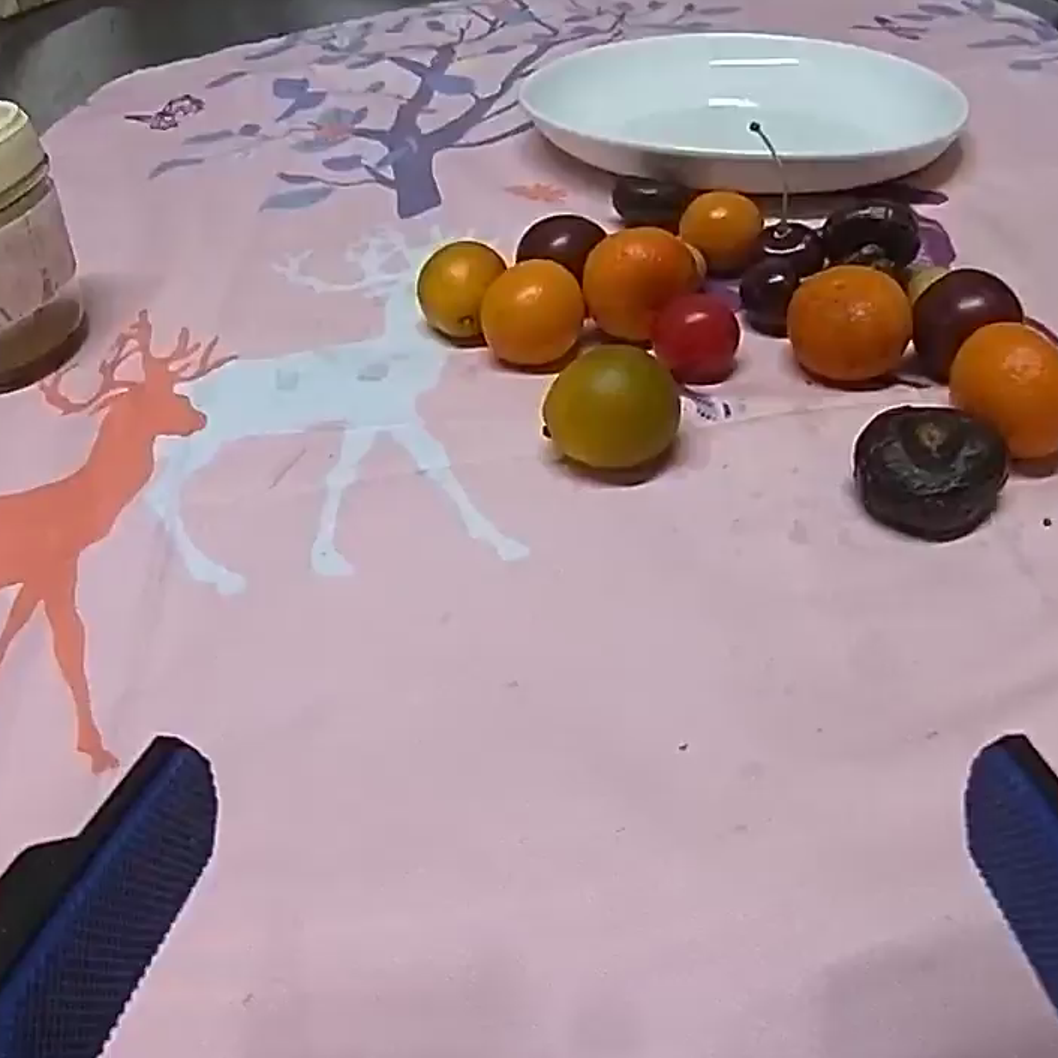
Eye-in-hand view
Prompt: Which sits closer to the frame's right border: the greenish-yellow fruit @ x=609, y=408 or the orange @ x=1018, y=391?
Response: The orange

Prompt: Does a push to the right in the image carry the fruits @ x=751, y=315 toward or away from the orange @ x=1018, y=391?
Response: Toward

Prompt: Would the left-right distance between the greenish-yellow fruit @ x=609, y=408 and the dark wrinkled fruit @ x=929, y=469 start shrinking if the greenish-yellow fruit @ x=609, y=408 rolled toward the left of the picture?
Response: No

